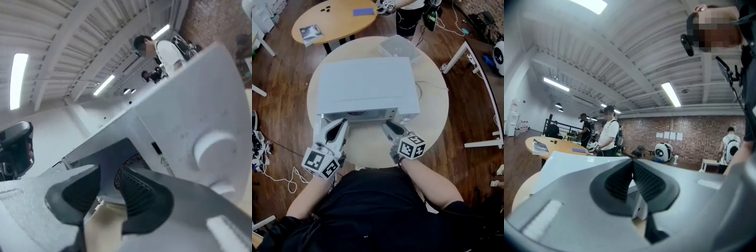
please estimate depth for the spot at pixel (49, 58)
1.07 m
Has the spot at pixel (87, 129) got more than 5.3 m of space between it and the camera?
no
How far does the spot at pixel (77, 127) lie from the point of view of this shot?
2.98 m
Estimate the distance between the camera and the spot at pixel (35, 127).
1.74 m
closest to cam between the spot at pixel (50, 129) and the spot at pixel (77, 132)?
the spot at pixel (50, 129)
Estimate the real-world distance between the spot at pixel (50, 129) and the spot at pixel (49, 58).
1.91 m
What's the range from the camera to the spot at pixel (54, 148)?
1.99 m
